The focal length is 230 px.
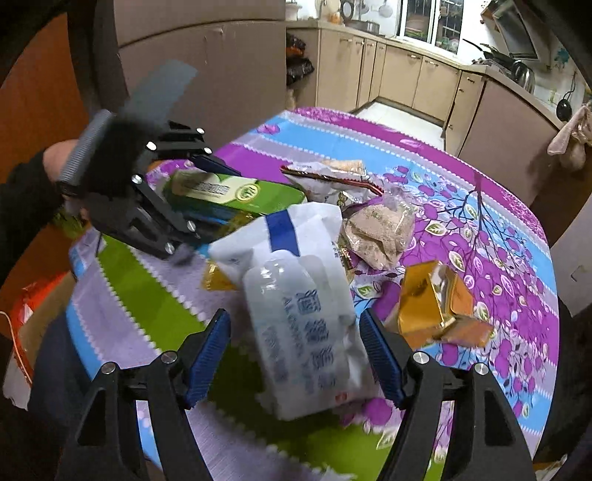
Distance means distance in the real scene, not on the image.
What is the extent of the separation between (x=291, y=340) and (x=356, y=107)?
204.3 centimetres

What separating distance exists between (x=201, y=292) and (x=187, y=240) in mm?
48

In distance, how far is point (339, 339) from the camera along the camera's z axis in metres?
0.112

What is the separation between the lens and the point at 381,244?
7.69 inches

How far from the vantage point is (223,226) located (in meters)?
0.203

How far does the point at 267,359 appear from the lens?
10.6cm

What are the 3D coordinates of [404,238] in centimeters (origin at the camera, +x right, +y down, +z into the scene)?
(9.9, -1.3, 18.9)

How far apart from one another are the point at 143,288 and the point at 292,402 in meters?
0.178

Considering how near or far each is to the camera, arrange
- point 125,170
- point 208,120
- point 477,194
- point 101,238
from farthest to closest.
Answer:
point 208,120
point 477,194
point 101,238
point 125,170

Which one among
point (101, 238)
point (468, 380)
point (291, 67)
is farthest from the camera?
point (291, 67)

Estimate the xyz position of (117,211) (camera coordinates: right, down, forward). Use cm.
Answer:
(-13.0, -3.1, 12.7)

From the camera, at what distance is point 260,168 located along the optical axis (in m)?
0.291

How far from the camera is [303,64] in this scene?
0.860 meters

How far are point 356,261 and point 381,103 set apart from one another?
2.649m

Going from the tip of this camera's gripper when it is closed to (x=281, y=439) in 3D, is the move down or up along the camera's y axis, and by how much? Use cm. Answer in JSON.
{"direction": "down", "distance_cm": 9.5}

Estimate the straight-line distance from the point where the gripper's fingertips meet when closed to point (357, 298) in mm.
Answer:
76

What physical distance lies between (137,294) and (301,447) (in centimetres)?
20.1

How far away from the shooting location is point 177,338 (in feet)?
0.538

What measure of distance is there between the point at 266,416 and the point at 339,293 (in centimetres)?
10.6

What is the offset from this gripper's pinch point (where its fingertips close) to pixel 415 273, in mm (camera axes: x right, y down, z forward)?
(75, -24, 0)

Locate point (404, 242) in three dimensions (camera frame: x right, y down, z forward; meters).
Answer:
(0.100, -0.009, 0.190)

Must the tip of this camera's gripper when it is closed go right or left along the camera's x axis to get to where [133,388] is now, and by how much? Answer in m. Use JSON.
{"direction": "left", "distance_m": 0.062}

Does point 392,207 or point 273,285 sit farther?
point 392,207

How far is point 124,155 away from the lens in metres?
0.096

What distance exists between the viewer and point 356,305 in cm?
18.1

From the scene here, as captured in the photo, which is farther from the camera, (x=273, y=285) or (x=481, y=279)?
(x=481, y=279)

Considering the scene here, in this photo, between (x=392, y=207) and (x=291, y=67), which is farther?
(x=291, y=67)
